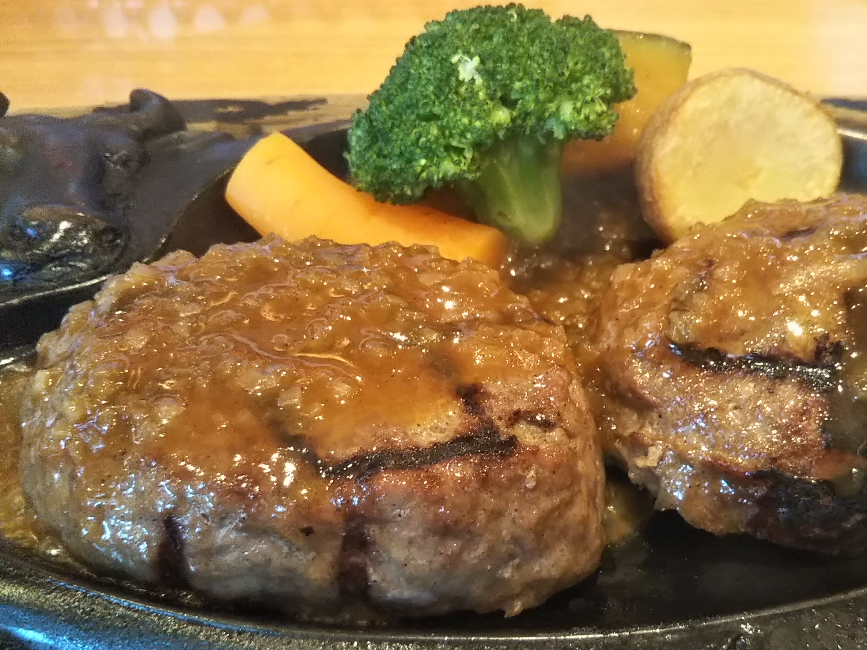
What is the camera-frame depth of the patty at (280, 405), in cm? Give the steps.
Opposite edges: (22, 434), (599, 438)
True size parallel to the image plane ≈ 9.5 cm
Size in the image = √((599 - 22)² + (438 - 434)²) = 577 px
Focal length ≈ 1030 px
Distance = focal length · true size / size in the image = 1030 · 9.5 / 577 = 17.0 cm
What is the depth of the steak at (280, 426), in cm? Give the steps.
Opposite edges: (22, 433), (598, 437)
True size parallel to the image plane ≈ 9.5 cm
Size in the image = √((598 - 22)² + (437 - 433)²) = 576 px
Distance = focal length · true size / size in the image = 1030 · 9.5 / 576 = 17.0 cm
